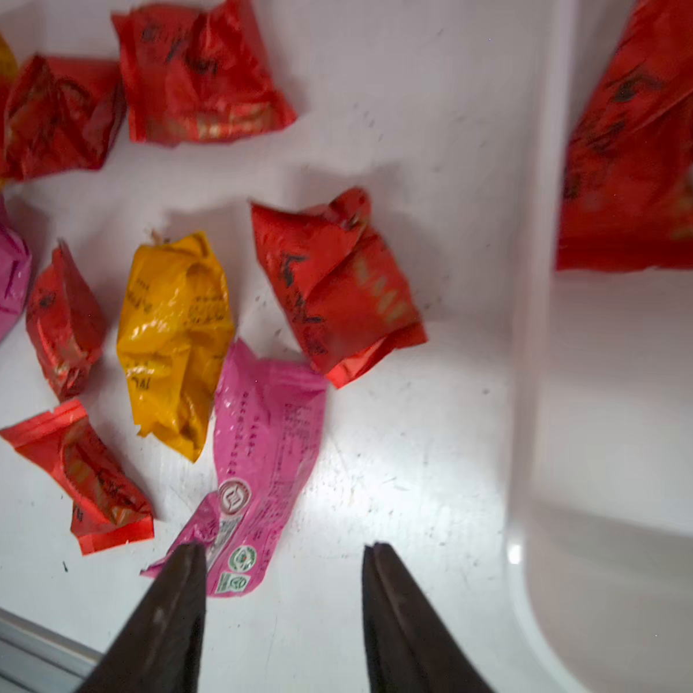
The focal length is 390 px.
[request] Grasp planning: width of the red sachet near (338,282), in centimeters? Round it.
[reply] Approximately 5 centimeters.
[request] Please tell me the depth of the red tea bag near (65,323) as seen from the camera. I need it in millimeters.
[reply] I'd say 196 millimeters.
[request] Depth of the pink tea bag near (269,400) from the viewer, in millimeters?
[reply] It's 183 millimeters away.
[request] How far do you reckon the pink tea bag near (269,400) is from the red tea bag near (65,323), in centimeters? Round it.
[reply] I'd say 11 centimeters.
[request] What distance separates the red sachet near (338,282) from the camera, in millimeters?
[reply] Looks like 163 millimeters.
